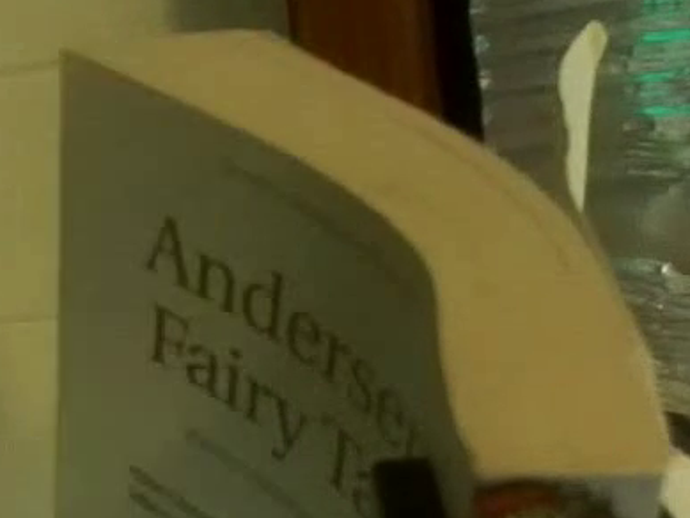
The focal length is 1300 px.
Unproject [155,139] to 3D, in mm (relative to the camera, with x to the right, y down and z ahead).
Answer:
(-27, -17, 184)

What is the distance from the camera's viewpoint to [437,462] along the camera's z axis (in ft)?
0.474

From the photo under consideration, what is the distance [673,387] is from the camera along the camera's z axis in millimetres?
342

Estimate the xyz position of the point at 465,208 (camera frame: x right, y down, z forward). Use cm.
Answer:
(1.5, -0.6, 16.7)

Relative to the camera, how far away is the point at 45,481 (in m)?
0.460

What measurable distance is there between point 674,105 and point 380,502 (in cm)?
20.6

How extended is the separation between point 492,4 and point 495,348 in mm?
220

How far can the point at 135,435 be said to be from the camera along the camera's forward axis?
0.650 feet

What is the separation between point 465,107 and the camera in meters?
0.370

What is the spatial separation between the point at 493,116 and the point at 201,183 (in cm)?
18.6

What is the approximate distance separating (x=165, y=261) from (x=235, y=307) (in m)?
0.014

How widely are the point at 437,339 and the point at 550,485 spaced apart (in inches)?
0.90

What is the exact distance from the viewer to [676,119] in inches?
13.03

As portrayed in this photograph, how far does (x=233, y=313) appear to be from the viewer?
180mm

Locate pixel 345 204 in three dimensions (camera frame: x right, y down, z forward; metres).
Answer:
(0.000, -0.007, 0.166)

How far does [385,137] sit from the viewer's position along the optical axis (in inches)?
7.07

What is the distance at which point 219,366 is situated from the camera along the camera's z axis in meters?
0.184
